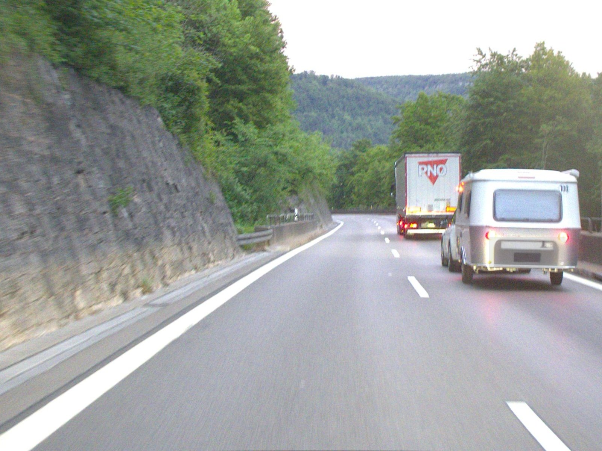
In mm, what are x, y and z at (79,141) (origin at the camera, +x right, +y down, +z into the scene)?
(-3434, -1301, 20001)

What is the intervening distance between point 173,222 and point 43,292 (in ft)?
37.7

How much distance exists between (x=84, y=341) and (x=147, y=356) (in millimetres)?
1628

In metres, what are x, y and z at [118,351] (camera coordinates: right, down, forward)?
(-1.84, 1.27, 13.04)

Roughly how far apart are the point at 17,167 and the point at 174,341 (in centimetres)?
323

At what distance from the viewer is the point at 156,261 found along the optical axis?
22.8 meters

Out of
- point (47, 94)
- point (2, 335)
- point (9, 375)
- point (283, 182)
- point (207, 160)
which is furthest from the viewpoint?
point (283, 182)

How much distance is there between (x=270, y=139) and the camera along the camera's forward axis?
79.7m

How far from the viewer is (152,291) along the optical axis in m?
21.3

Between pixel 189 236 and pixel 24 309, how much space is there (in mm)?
13852

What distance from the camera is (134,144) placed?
81.9 feet

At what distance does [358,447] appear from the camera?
321 inches

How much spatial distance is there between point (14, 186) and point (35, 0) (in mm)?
5545

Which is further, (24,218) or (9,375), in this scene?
(24,218)

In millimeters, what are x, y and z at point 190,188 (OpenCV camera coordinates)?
(-2612, -867, 30614)

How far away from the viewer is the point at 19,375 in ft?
37.5

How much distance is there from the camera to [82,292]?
1659 centimetres

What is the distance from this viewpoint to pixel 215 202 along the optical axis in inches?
1352

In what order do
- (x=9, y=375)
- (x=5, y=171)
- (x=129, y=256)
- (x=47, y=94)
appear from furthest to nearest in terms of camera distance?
(x=129, y=256) → (x=47, y=94) → (x=5, y=171) → (x=9, y=375)

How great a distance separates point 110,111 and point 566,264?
8690 mm

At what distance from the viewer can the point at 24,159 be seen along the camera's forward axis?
16.2 m

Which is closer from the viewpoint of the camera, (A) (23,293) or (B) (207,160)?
(A) (23,293)

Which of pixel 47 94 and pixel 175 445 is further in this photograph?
pixel 47 94
